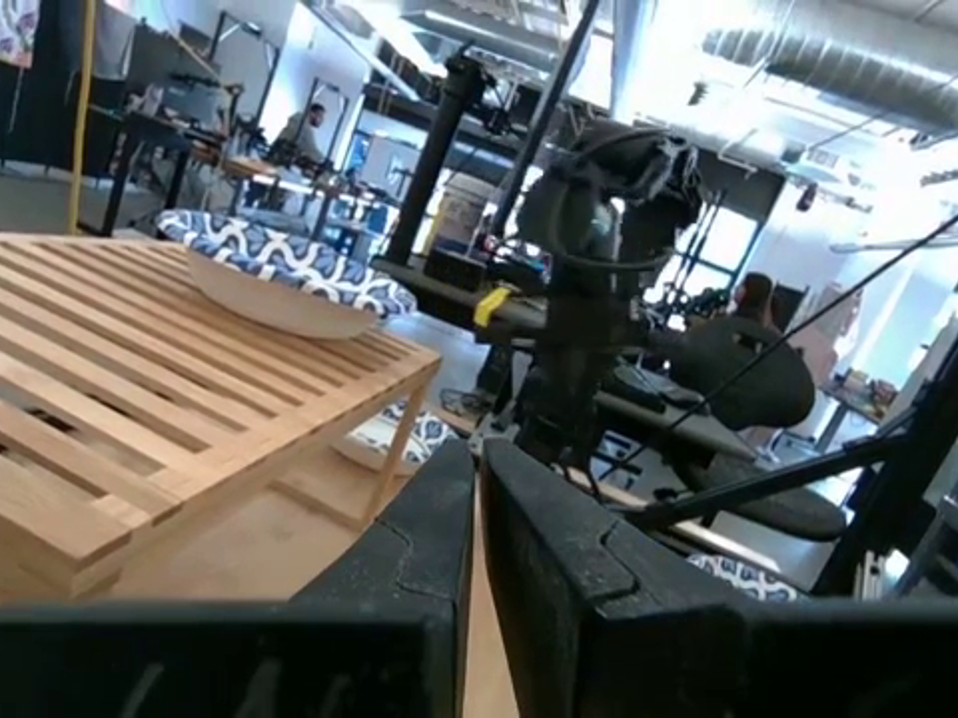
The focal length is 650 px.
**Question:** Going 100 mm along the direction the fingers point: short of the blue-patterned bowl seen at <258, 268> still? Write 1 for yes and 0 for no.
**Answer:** 1

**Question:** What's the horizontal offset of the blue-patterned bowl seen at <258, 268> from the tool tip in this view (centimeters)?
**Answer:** left by 10.5 cm

